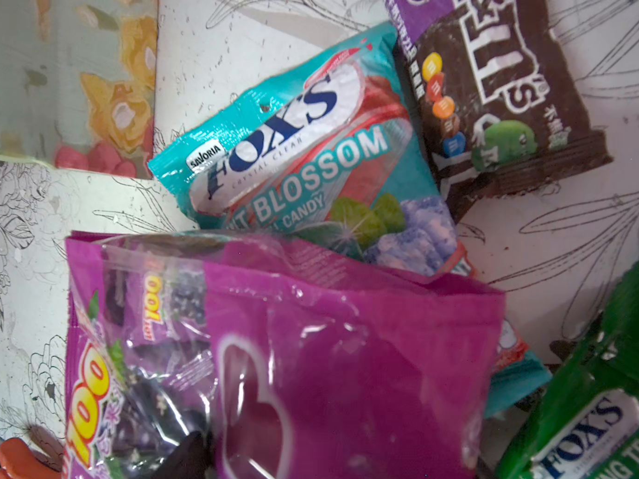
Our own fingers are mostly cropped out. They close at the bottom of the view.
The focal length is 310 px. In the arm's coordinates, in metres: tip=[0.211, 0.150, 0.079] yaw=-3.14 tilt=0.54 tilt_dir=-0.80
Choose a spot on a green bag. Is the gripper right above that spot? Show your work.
Green bag: pixel (638, 458)
Going straight down, the gripper lands at: (322, 450)
Gap right in the picture ~ 0.091 m
Gap up in the picture ~ -0.003 m
Picture right, in the arm's axes = (cos(yaw), sin(yaw)) = (cos(-3.14), sin(-3.14)) = (-1.000, -0.002)
Picture up, in the arm's axes = (-sin(yaw), cos(yaw)) = (0.002, -1.000)
Move = gap right * picture right + gap up * picture up = 0.091 * (-1.000, -0.002) + (-0.003) * (0.002, -1.000) = (-0.091, 0.003) m
Target = tip + move = (0.211, 0.150) + (-0.091, 0.003) = (0.120, 0.153) m
Length of the move = sqrt((-0.091)**2 + 0.003**2) = 0.091 m
Lined up (within 0.02 m)? 0.091 >= 0.02, so no
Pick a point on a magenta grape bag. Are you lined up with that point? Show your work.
Magenta grape bag: pixel (283, 296)
Going straight down, the gripper lands at: (322, 450)
Gap right in the picture ~ -0.001 m
Gap up in the picture ~ 0.048 m
Picture right, in the arm's axes = (cos(yaw), sin(yaw)) = (cos(-3.14), sin(-3.14)) = (-1.000, -0.002)
Picture up, in the arm's axes = (-sin(yaw), cos(yaw)) = (0.002, -1.000)
Move = gap right * picture right + gap up * picture up = -0.001 * (-1.000, -0.002) + 0.048 * (0.002, -1.000) = (0.001, -0.048) m
Target = tip + move = (0.211, 0.150) + (0.001, -0.048) = (0.212, 0.102) m
Length of the move = sqrt(0.001**2 + (-0.048)**2) = 0.048 m
Lined up (within 0.02 m)? 0.048 >= 0.02, so no
